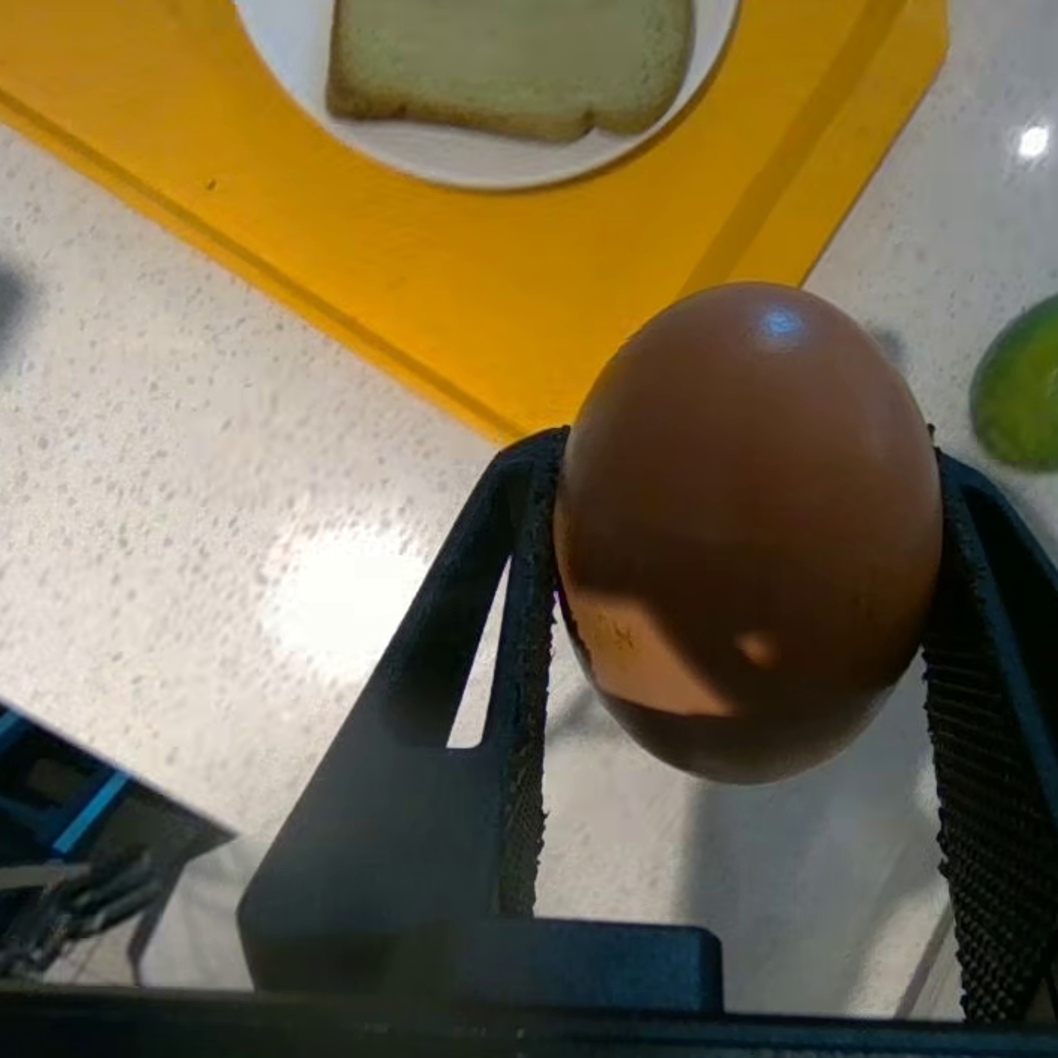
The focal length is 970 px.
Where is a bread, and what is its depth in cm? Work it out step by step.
Pixel: (545, 60)
Endpoints: (329, 61), (687, 61)
Apparent size = 687 - 329 = 358 px
Physical size ≈ 13.7 cm
Distance from the camera = focal length · physical size / apparent size = 970 · 13.7 / 358 = 37.1 cm
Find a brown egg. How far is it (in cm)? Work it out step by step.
Pixel: (751, 487)
Endpoints: (555, 533), (940, 533)
Apparent size = 940 - 555 = 385 px
Physical size ≈ 4.0 cm
Distance from the camera = focal length · physical size / apparent size = 970 · 4.0 / 385 = 10.1 cm
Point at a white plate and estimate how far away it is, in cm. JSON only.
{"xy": [445, 154], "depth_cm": 38.6}
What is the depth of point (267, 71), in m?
0.386
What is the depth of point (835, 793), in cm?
41.1
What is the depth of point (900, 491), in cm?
9.7
